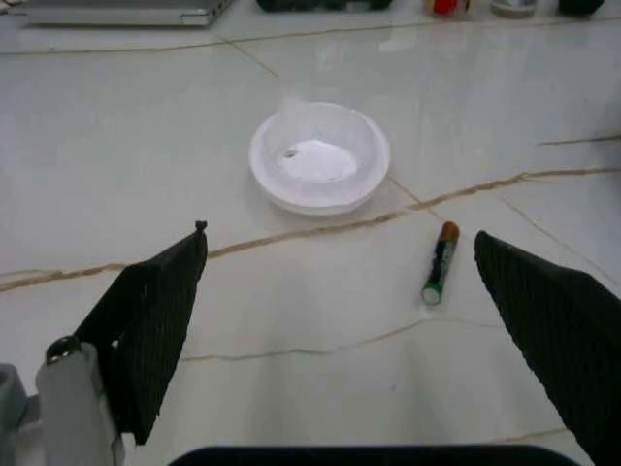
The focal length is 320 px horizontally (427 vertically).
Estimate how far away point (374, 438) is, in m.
0.129
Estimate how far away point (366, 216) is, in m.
0.206
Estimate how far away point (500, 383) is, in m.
0.140
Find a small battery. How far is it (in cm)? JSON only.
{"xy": [438, 263], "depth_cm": 17.3}
